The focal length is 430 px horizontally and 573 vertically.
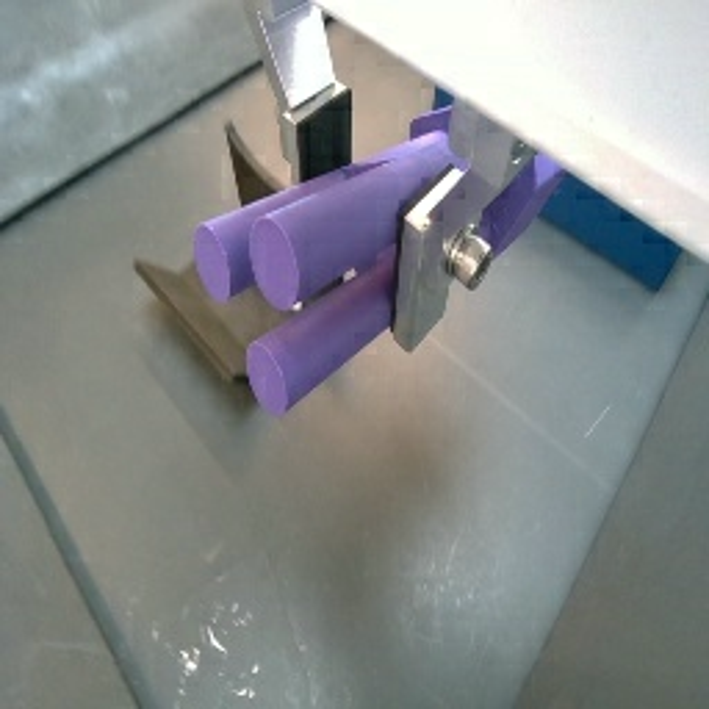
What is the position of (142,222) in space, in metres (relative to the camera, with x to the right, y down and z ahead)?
(-0.190, -0.092, 0.402)

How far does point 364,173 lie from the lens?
0.11 meters

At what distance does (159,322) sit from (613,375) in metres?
0.34

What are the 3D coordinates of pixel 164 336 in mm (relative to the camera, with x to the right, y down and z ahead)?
(-142, -11, 338)

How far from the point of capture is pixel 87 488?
28.0 cm

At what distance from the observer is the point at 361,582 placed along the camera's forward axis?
0.814 ft

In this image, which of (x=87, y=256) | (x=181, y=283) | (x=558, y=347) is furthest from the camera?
(x=87, y=256)

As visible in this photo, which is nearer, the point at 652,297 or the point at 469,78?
the point at 469,78

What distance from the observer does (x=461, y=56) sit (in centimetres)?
7.2

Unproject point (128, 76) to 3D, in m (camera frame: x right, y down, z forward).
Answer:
(-0.231, -0.222, 0.455)

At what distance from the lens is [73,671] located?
0.21 metres

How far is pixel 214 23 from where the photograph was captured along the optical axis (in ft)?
1.64

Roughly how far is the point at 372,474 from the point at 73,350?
0.24 meters

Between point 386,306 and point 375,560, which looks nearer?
point 386,306

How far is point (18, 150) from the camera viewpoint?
0.41 meters

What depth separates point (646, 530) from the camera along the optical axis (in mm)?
230

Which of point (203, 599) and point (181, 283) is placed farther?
point (181, 283)

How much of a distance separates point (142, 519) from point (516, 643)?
227mm

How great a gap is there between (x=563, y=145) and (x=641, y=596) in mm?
213

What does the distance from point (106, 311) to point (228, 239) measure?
0.983 feet

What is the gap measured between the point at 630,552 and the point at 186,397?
28.4 centimetres

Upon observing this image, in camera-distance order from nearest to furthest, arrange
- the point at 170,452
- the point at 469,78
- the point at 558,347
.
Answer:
the point at 469,78 < the point at 170,452 < the point at 558,347

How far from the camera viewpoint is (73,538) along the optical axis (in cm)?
26.5
